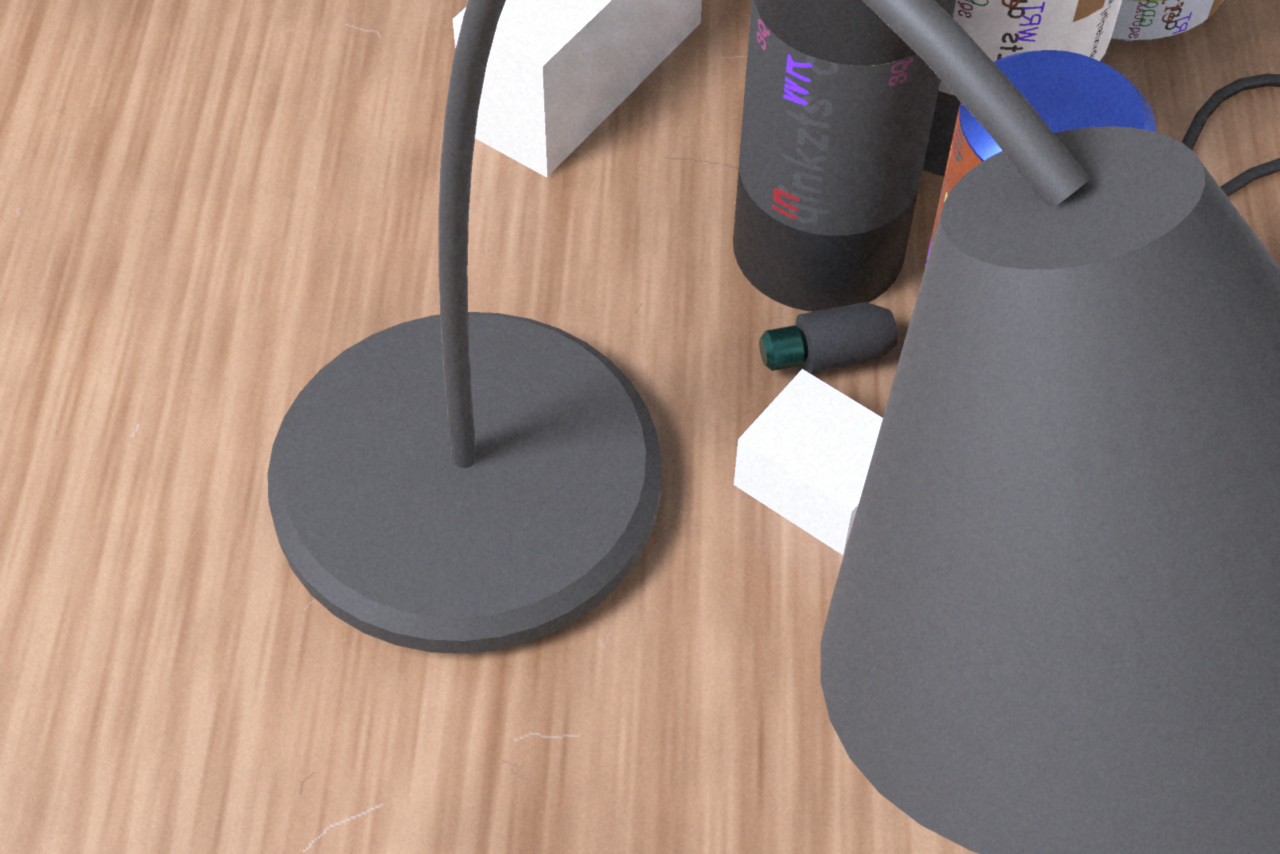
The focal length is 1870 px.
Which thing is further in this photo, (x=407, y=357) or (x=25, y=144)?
(x=25, y=144)

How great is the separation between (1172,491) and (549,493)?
12.20 inches

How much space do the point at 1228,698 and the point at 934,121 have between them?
1.292 ft

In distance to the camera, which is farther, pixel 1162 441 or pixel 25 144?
pixel 25 144

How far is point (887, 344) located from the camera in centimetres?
60.9

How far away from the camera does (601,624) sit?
0.56 m

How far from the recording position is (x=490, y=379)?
1.944ft

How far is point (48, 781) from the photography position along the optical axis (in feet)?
1.75

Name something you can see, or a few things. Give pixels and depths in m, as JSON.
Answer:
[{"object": "plug", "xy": [831, 339], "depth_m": 0.603}]

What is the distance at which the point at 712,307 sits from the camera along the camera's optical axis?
63.3 cm

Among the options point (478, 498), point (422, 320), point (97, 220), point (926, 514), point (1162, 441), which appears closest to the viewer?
point (1162, 441)

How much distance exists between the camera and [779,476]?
57.1 centimetres

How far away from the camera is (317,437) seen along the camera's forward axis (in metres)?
0.58

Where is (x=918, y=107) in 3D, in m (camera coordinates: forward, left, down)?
(0.564, -0.084, -0.096)

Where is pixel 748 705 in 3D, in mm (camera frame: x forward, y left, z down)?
(549, -32, 82)

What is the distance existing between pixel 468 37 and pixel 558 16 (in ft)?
0.78

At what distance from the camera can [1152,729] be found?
28.7 cm

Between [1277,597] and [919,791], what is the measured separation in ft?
0.22
